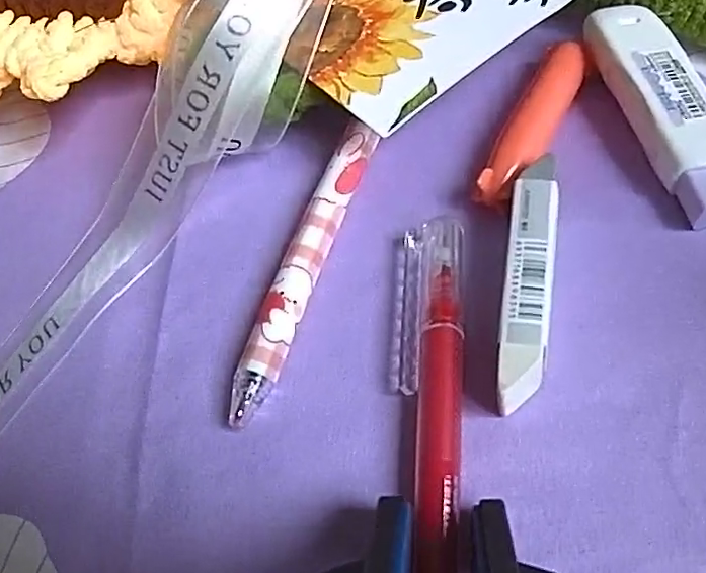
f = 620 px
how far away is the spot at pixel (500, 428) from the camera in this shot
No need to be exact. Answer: Estimated at 0.13 m.
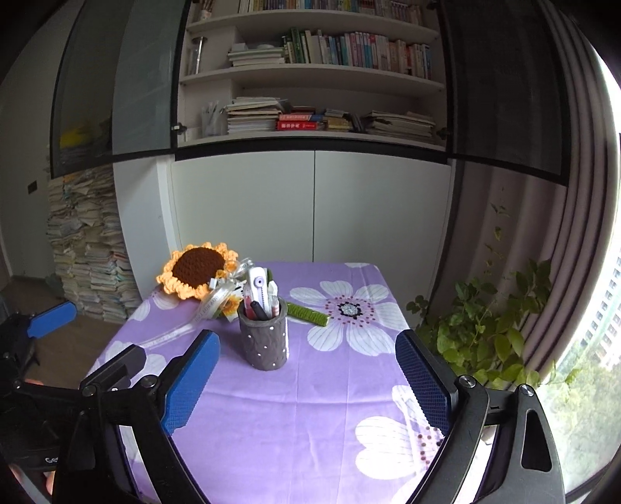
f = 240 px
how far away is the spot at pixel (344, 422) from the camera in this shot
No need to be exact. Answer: Estimated at 0.25 m.
